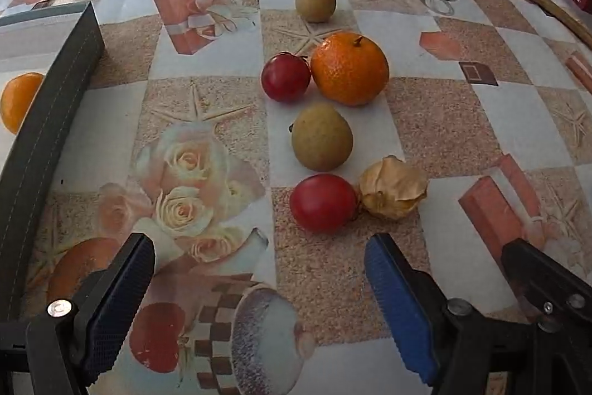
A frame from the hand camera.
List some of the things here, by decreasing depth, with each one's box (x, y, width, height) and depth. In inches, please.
1. red cherry tomato: [261, 52, 50, 51]; 6.1 in
2. red cherry tomato: [289, 174, 69, 60]; 4.7 in
3. dried physalis fruit: [358, 156, 70, 64]; 4.6 in
4. red cherry tomato: [129, 302, 57, 71]; 4.3 in

